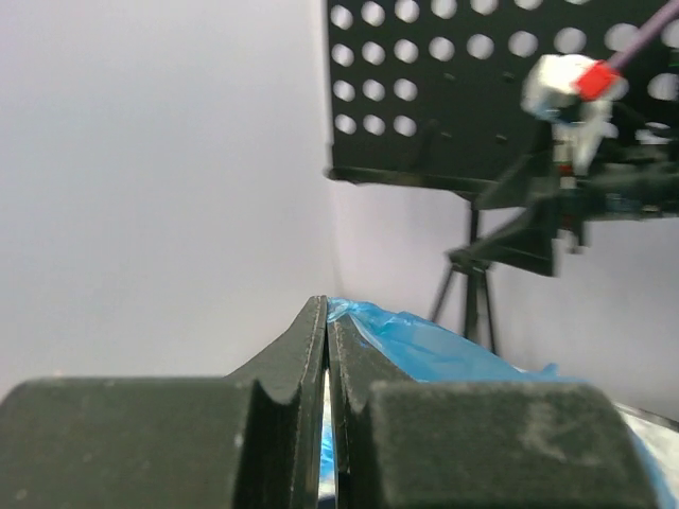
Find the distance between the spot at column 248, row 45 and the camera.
0.707 m or so.
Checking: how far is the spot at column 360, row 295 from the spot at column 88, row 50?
Close to 0.734 m.
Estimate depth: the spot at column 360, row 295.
Roughly 1.039 m from the viewpoint.
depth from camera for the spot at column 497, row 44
I'd estimate 0.435 m.
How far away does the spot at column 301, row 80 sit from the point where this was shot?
I'd say 0.820 m.
